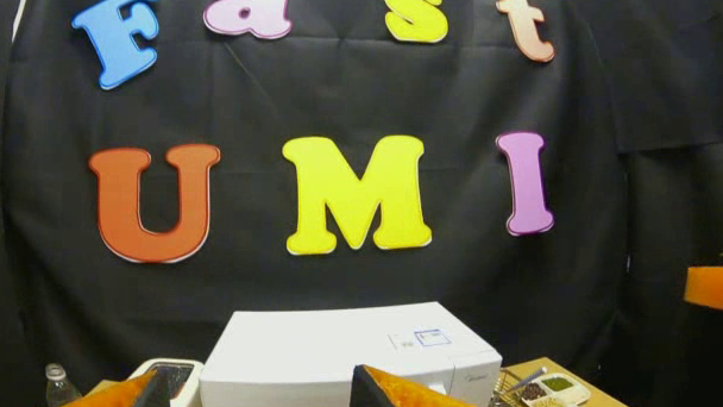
Query: What's the depth to the microwave near 331,392?
Result: approximately 40.7 centimeters
Query: Is it the case that pixel 278,380 is closer to the camera than pixel 89,33? (Y/N)
Result: Y
Query: Report the depth value at pixel 33,94.
Result: approximately 62.1 centimeters
Query: Which is nearer to us in this shot, pixel 406,35 or pixel 134,273?
Result: pixel 134,273
